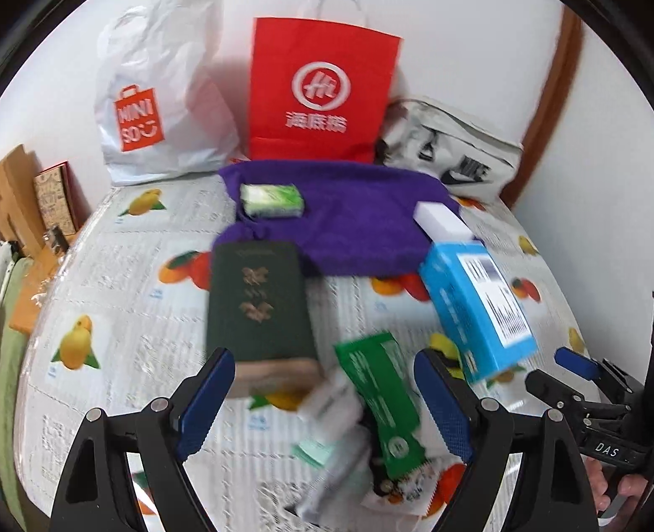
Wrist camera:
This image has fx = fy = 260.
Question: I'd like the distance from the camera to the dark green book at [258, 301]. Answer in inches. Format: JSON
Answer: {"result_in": 7.1}

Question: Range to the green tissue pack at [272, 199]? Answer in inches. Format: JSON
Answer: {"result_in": 12.3}

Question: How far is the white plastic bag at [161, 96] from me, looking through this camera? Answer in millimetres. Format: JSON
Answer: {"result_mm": 236}

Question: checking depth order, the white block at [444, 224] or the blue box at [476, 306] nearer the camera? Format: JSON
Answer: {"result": "blue box"}

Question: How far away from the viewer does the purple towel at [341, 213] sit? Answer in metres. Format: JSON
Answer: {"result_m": 0.361}

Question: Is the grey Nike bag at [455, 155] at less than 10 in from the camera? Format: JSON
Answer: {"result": false}

